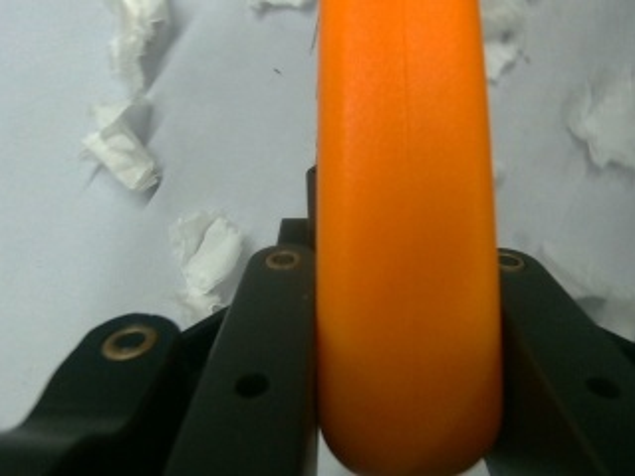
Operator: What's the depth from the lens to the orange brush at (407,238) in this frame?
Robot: Approx. 6.5 centimetres.
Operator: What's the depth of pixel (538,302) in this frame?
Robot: Approx. 7.1 centimetres.
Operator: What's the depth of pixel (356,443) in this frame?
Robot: Approx. 6.5 centimetres.
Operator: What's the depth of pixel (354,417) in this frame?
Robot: Approx. 6.5 centimetres.
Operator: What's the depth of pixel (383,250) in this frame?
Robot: Approx. 6.6 centimetres.
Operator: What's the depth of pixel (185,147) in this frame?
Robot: Approx. 20.2 centimetres.
